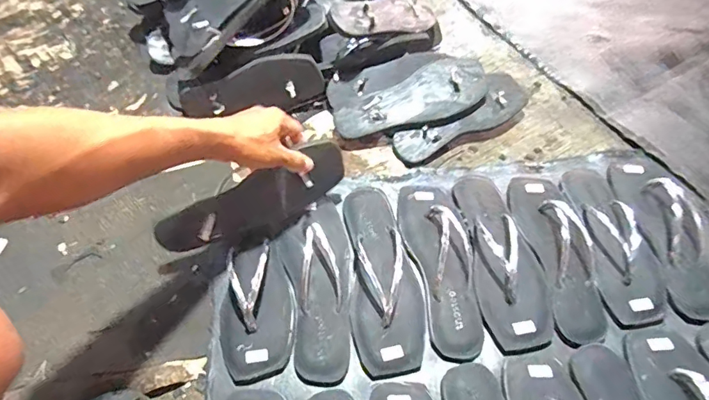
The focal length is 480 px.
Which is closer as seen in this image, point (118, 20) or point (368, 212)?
point (368, 212)

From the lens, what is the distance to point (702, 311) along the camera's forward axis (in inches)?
22.55

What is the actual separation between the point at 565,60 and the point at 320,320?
2.059 ft

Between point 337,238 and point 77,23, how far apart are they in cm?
72.4

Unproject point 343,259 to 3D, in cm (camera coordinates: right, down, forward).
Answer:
(-1.4, 7.8, 62.5)

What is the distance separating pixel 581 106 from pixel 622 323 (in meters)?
0.376

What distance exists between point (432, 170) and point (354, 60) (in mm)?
225

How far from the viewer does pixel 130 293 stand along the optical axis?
0.625 metres

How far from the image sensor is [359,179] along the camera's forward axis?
70.7cm

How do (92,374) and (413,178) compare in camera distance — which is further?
(413,178)

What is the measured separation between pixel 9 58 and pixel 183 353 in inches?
28.14

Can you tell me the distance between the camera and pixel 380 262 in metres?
0.612

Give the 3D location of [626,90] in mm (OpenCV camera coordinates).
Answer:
(455, -183, 796)

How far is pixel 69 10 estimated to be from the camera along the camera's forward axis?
95.1cm

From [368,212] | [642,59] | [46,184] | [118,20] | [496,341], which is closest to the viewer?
[46,184]

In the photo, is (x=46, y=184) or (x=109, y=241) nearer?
(x=46, y=184)

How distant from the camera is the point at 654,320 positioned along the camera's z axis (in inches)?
22.40

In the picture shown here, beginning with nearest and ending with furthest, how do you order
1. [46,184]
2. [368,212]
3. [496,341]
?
[46,184] → [496,341] → [368,212]

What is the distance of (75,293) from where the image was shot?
24.55 inches

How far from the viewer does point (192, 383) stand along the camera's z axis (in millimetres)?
570

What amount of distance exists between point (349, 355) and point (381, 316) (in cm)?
5.9

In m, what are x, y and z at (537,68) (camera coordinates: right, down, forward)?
(0.323, -0.231, 0.838)

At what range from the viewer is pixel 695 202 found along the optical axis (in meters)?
0.658
